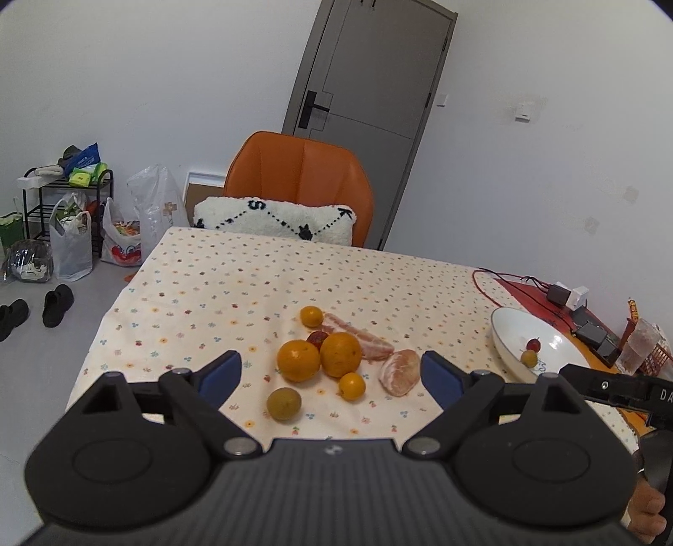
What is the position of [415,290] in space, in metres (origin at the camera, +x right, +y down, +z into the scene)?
(0.138, 0.017, 0.515)

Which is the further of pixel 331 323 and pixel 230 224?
pixel 230 224

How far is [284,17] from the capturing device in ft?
4.232

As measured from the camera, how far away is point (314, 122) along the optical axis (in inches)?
65.92

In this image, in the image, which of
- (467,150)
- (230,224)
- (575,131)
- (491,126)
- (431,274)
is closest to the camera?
(431,274)

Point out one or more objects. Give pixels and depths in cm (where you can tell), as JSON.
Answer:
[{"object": "orange chair", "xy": [298, 176], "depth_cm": 95.6}, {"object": "glass", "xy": [635, 353]}, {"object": "dark red fruit", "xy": [317, 338]}, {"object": "dotted cloth", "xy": [235, 285], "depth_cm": 38.6}, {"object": "yellow-green fruit", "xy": [284, 403], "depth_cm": 22.5}, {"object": "small tangerine", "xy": [353, 386], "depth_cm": 26.3}]

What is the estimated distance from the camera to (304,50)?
4.693 ft

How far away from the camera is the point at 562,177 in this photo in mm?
921

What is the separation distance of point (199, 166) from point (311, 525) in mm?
1919

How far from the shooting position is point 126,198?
1582 mm

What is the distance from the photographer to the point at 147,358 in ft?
0.785

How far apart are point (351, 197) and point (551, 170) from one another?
833 mm

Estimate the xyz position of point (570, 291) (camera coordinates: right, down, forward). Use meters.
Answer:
(0.624, 0.028, 0.649)

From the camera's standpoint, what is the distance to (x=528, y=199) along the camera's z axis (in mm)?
1090

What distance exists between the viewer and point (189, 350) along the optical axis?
26.5 centimetres

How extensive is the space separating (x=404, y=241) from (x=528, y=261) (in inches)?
38.67

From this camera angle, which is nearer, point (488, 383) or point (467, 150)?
point (488, 383)

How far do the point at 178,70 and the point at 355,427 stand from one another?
189.9 centimetres
